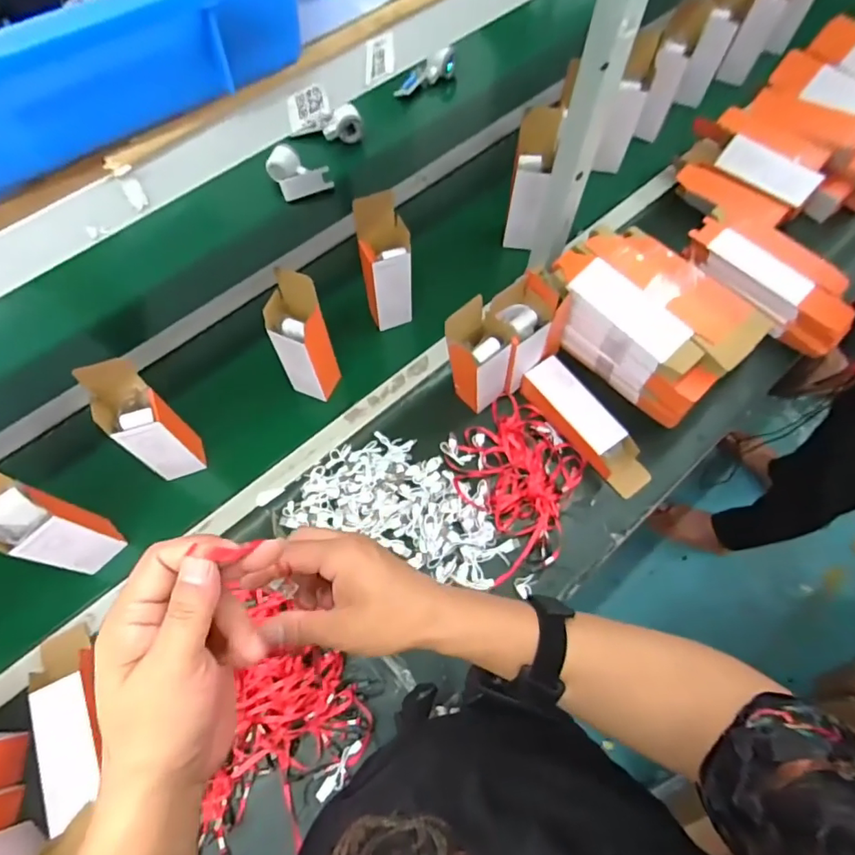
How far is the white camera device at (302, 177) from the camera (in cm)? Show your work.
Edge pixels: (276, 183), (327, 166)
Actual size ≈ 11.2 cm
Size in the image = √((327 - 276)² + (183 - 166)²) = 54 px
Focal length ≈ 520 px
Distance = focal length · actual size / size in the image = 520 · 11.2 / 54 = 107.9 cm
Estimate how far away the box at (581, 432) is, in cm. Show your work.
Edge pixels: (532, 368), (645, 486)
Actual size ≈ 26.1 cm
Size in the image = √((645 - 532)² + (486 - 368)²) = 163 px
Distance = focal length · actual size / size in the image = 520 · 26.1 / 163 = 83.3 cm
